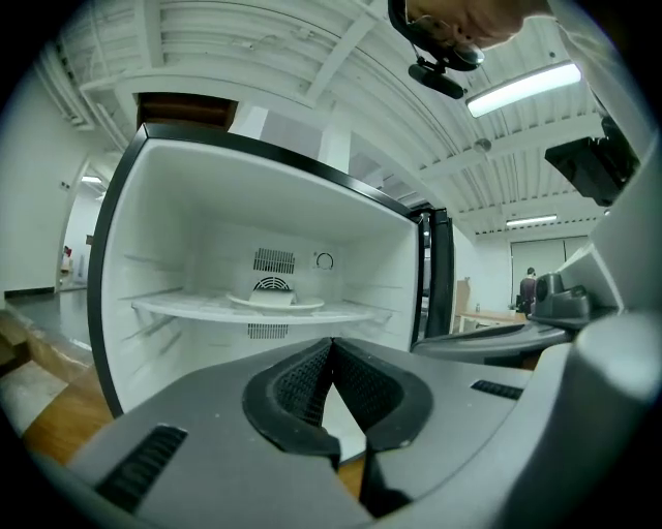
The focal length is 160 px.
> Which of these is closer to the viewer: the point at 351,289 or the point at 343,170?
the point at 351,289
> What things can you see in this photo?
There is an open fridge with a plate on its shelf, a gripper with black fingers, ceiling lights, a person leaning in from above and another person in the background.
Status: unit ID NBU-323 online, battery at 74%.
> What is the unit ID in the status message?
NBU-323
> Please tell me the depth of the point at 325,287 as seen from the camera.
38.3 cm
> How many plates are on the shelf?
One plate
> Give me the range from the camera to the round vent seen at 272,283.
32.5 cm
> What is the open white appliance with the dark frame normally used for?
It is normally used for keeping food and drinks cold.
